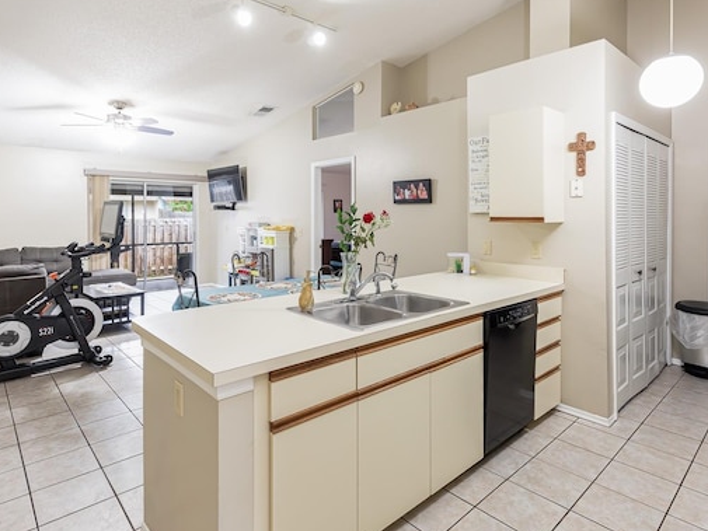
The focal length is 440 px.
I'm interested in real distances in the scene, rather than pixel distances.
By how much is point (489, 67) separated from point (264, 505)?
14.9 feet

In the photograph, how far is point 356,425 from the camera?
5.56ft

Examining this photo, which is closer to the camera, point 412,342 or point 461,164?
point 412,342

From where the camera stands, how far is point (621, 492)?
2233mm

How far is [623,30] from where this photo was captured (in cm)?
411

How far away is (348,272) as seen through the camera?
95.6 inches

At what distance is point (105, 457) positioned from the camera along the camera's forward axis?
8.43 ft

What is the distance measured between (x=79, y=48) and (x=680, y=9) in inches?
216

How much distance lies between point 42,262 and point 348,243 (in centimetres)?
662

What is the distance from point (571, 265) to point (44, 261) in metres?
7.47

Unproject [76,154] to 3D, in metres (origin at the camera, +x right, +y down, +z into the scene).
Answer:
(-4.80, -1.91, 7.51)

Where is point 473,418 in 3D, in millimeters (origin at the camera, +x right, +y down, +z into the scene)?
(626, 804, 2307)

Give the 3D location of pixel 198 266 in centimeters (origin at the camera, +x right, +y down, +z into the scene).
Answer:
(-328, 3, 916)

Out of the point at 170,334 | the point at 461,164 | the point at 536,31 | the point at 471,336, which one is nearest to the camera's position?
the point at 170,334

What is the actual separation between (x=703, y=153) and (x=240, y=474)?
457 cm

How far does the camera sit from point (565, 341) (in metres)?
3.13

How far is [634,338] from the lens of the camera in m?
3.32

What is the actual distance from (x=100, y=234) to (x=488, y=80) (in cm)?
712

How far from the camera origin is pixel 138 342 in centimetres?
488

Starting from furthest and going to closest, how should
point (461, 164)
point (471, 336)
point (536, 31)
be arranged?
point (461, 164)
point (536, 31)
point (471, 336)

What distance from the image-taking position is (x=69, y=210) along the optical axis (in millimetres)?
7496

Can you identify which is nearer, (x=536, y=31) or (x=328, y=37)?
(x=536, y=31)

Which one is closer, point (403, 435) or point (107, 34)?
point (403, 435)
